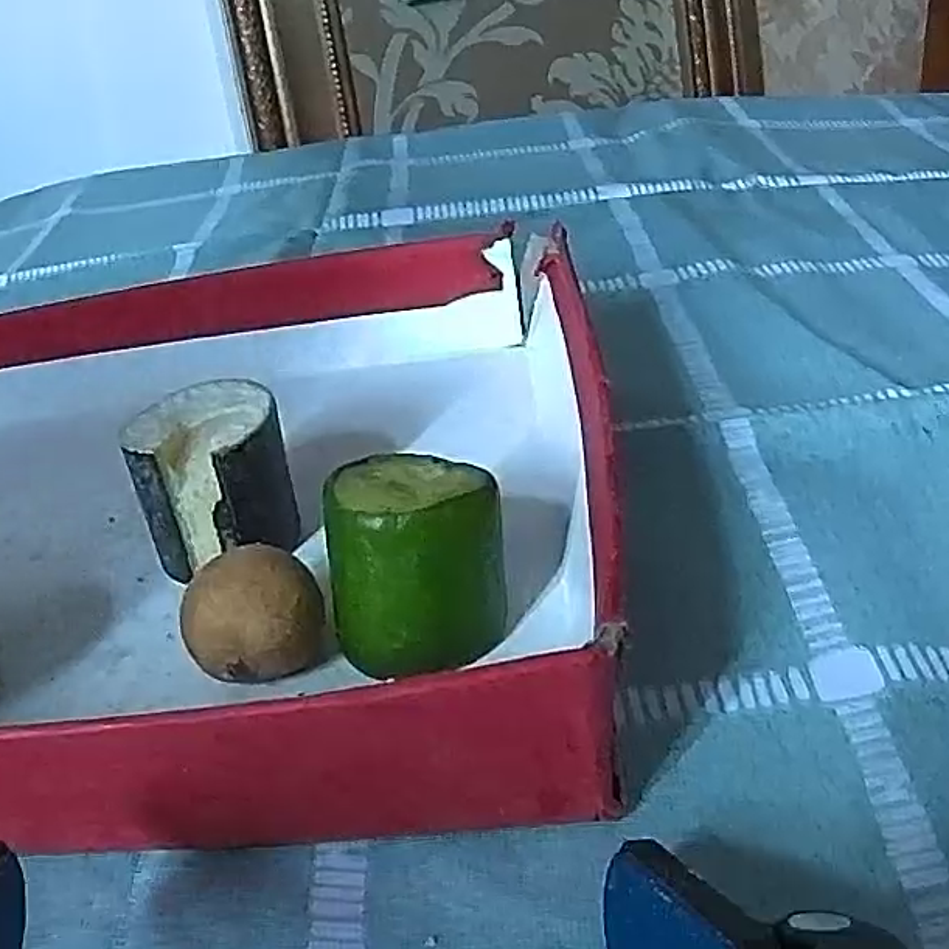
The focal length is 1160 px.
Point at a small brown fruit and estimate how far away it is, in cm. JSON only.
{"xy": [253, 609], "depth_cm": 21.3}
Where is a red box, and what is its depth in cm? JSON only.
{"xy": [462, 344], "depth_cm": 32.7}
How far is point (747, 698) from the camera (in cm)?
19.8
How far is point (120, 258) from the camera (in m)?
0.49
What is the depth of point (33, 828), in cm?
18.8
